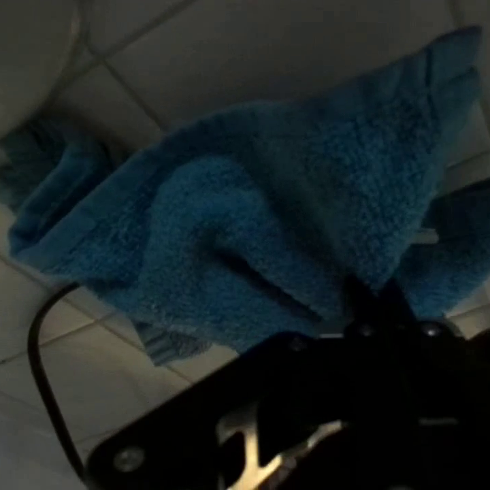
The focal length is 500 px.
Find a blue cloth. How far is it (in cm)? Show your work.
Location: (239, 259)
Endpoints: (25, 263), (442, 174)
Size in pixels = √((442 − 25)² + (263 − 174)²) = 426 px
Actual size ≈ 14.0 cm
Depth = focal length × actual size / size in pixels = 500 × 14.0 / 426 = 16.4 cm
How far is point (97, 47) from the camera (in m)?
0.168
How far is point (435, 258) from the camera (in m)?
0.173
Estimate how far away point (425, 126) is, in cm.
14.3
